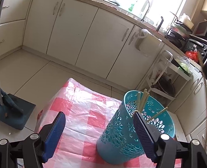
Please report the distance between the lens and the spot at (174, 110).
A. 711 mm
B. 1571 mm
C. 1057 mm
C. 1057 mm
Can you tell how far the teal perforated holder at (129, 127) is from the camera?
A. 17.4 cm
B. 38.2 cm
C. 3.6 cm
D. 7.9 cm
A. 17.4 cm
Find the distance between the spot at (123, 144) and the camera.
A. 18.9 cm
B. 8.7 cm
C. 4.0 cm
A. 18.9 cm
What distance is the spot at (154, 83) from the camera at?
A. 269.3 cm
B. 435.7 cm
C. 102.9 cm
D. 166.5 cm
C. 102.9 cm
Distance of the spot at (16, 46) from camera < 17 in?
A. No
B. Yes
A. No
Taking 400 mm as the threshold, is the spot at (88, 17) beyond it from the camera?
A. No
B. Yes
B. Yes
